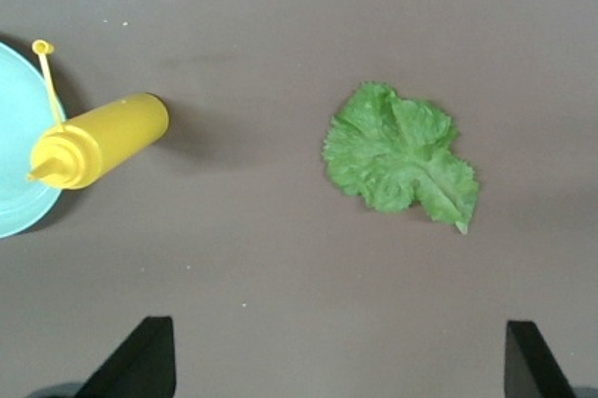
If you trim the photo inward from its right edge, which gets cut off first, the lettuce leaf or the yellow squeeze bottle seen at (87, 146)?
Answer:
the lettuce leaf
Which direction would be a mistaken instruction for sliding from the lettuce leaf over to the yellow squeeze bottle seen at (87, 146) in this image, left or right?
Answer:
right
